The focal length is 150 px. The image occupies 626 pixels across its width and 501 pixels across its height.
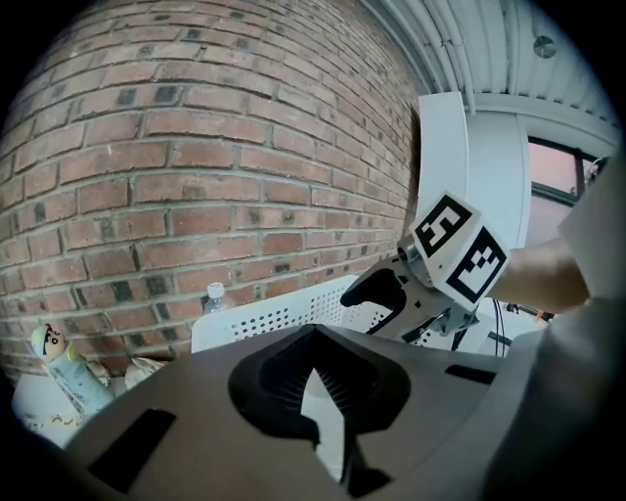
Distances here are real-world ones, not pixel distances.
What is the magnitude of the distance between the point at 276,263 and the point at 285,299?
116mm

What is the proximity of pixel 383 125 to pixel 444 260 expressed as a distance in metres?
0.681

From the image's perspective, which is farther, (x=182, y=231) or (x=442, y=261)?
(x=182, y=231)

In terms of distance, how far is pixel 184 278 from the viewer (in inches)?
9.06

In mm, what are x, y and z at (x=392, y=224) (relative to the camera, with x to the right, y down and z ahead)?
(408, -144, 690)

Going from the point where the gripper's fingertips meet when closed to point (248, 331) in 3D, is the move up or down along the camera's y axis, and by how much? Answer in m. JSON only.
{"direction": "down", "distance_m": 0.081}

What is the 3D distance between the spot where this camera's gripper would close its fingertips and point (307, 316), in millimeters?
211

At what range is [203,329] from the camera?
16.8 centimetres

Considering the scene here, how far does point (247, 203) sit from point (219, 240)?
9.2cm

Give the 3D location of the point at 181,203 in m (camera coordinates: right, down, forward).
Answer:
(-0.226, -0.086, 0.199)

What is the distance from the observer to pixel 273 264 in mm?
347

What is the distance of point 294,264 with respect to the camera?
1.266 feet

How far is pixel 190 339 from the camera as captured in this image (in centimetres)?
25.3

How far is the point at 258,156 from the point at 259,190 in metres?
0.070

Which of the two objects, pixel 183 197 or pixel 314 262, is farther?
pixel 314 262

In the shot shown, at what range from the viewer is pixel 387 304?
19.9cm

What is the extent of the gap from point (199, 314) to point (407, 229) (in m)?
1.078

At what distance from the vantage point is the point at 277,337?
3.36 inches

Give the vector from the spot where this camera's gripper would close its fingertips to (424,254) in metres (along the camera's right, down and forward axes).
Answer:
(0.091, -0.052, 0.003)

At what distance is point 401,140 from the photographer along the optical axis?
574 millimetres

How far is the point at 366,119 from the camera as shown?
0.399 meters

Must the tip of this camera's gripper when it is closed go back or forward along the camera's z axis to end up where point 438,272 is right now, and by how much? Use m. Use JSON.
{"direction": "back", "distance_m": 0.020}

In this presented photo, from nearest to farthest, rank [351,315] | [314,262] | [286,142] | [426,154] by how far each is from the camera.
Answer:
[286,142]
[351,315]
[314,262]
[426,154]

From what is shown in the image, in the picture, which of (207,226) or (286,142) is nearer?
(207,226)

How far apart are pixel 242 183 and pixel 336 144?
0.287m

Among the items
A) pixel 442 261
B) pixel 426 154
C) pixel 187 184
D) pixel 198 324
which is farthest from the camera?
pixel 426 154

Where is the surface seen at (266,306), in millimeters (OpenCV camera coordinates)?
(-78, 92, 238)
